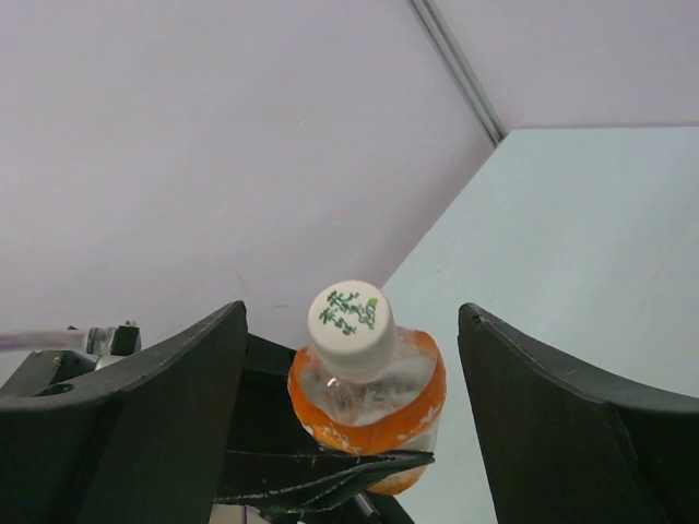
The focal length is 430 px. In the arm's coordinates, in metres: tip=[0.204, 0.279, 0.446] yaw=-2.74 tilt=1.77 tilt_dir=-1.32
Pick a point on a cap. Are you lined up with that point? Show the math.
Cap: at (351, 316)
Going straight down, the gripper lands at: (350, 312)
Gap right in the image ≈ 0.003 m
Gap up in the image ≈ -0.004 m
Image right, in the arm's axes = (cos(yaw), sin(yaw)) = (cos(-2.74), sin(-2.74)) = (-0.920, -0.391)
Image up, in the arm's axes = (-sin(yaw), cos(yaw)) = (0.391, -0.920)
Move = gap right * image right + gap up * image up = 0.003 * (-0.920, -0.391) + (-0.004) * (0.391, -0.920) = (-0.004, 0.003) m
New position = tip + move = (0.204, 0.279) + (-0.004, 0.003) = (0.200, 0.282) m
Length of the move = sqrt((-0.004)^2 + 0.003^2) = 0.005 m
Lined up (within 0.02 m)? 0.005 < 0.02, so yes
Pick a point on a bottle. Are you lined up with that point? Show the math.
Bottle: at (367, 386)
Going straight down, the gripper lands at: (350, 312)
Gap right in the image ≈ -0.012 m (measured in the arm's xy plane; from this camera angle, the point appears right of the landing spot)
Gap up in the image ≈ -0.009 m
Image right, in the arm's axes = (cos(yaw), sin(yaw)) = (cos(-2.74), sin(-2.74)) = (-0.920, -0.391)
Image up, in the arm's axes = (-sin(yaw), cos(yaw)) = (0.391, -0.920)
Move = gap right * image right + gap up * image up = -0.012 * (-0.920, -0.391) + (-0.009) * (0.391, -0.920) = (0.008, 0.013) m
New position = tip + move = (0.204, 0.279) + (0.008, 0.013) = (0.212, 0.292) m
Length of the move = sqrt(0.008^2 + 0.013^2) = 0.015 m
Lined up (within 0.02 m)? 0.015 < 0.02, so yes
